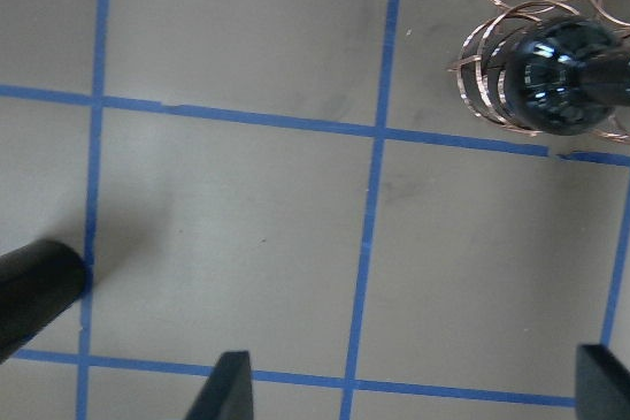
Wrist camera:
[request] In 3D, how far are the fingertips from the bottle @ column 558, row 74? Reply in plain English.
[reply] Distance from the fingertips to the bottle @ column 558, row 74: 19.5 cm.
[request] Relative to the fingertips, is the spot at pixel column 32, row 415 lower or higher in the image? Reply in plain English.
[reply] In the image, the spot at pixel column 32, row 415 appears lower than the fingertips.
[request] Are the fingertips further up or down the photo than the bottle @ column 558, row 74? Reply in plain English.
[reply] The fingertips are further down in the photo.
